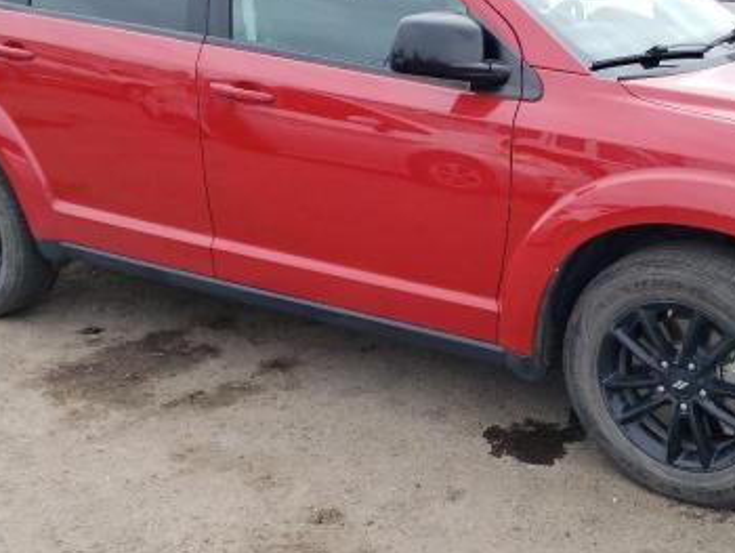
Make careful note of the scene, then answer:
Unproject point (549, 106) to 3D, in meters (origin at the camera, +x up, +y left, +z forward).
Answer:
(0.50, -0.53, 3.08)

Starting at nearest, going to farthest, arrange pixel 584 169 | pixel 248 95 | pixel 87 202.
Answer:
pixel 584 169, pixel 248 95, pixel 87 202

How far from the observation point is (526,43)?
10.3 ft

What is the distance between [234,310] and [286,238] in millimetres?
1172

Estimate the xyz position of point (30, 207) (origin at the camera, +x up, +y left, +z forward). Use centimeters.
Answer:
(28, 135, 445)

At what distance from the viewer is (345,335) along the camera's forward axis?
4510mm

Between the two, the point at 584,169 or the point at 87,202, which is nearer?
the point at 584,169

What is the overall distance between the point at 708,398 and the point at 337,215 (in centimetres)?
133

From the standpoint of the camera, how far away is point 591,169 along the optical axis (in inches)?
119

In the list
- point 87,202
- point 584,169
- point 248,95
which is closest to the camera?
point 584,169

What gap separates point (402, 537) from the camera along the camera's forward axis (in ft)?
10.3

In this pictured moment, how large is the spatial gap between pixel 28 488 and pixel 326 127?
57.8 inches

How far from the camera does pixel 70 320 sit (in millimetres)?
4806

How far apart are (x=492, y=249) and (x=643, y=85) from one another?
0.68 m

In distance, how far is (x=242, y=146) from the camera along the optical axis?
3.68m

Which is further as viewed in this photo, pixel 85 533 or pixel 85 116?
pixel 85 116

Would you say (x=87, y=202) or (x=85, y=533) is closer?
(x=85, y=533)

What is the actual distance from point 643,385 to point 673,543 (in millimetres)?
465

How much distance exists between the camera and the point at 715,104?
2945mm

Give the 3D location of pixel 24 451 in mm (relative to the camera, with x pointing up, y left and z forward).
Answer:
(-577, 1136, 3727)

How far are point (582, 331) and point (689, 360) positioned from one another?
338 millimetres

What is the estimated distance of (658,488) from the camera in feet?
10.5

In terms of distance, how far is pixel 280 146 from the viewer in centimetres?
358
